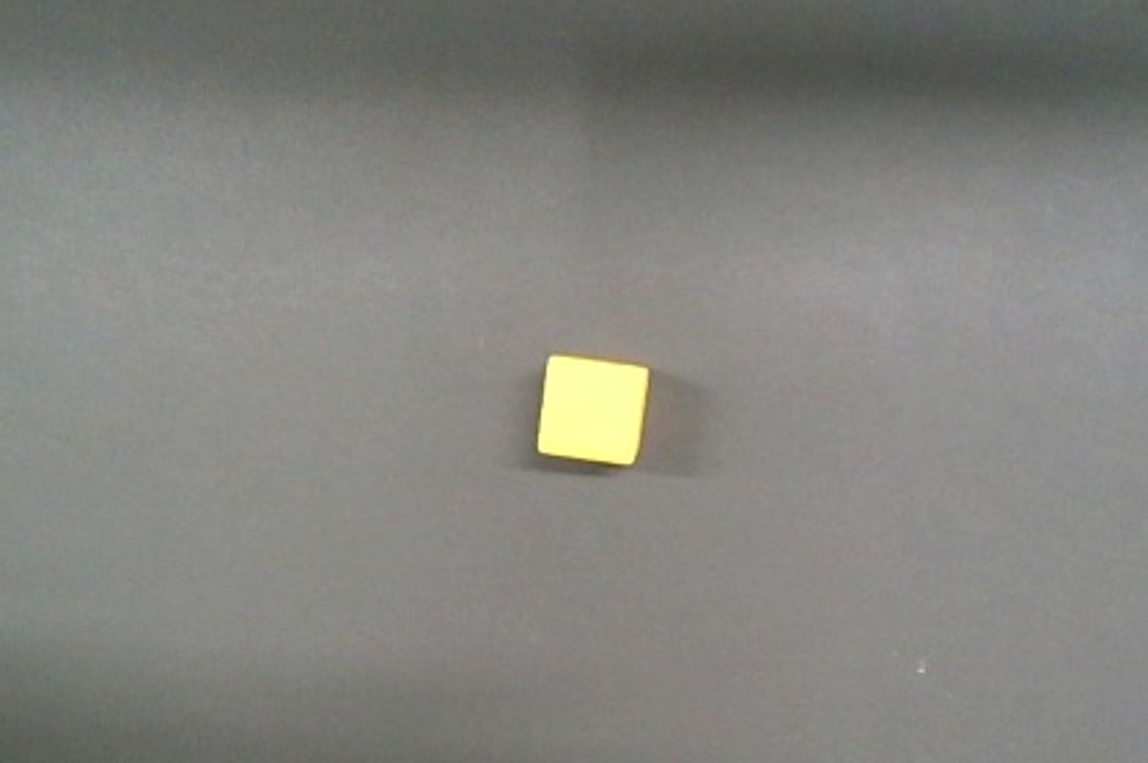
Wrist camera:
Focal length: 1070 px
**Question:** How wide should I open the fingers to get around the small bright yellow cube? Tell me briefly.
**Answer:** It measures about 5.3 centimetres.

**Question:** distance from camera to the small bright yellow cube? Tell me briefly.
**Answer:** That's 54.4 centimetres.

